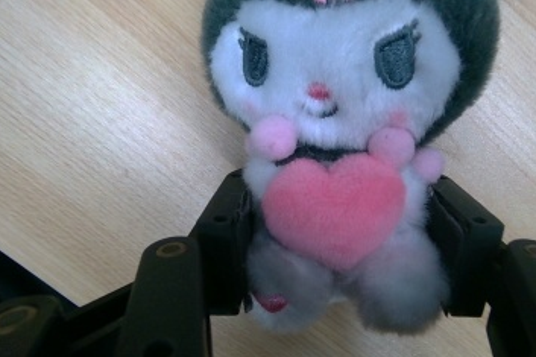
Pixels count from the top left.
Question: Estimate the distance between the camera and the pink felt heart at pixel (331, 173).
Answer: 6.1 centimetres

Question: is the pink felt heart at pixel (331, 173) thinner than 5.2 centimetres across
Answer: yep

